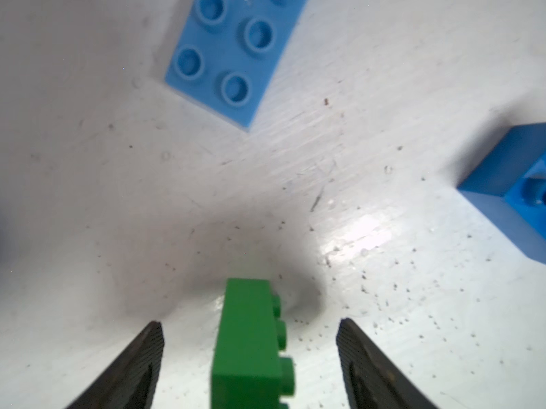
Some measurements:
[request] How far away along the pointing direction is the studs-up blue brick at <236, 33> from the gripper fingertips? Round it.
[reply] 3 centimeters.
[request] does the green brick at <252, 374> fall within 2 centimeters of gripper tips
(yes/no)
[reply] No.
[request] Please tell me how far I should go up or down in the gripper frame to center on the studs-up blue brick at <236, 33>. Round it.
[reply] 10 centimeters up.
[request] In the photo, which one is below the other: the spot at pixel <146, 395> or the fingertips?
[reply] The spot at pixel <146, 395>.
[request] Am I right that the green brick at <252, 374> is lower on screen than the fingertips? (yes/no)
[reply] Yes.
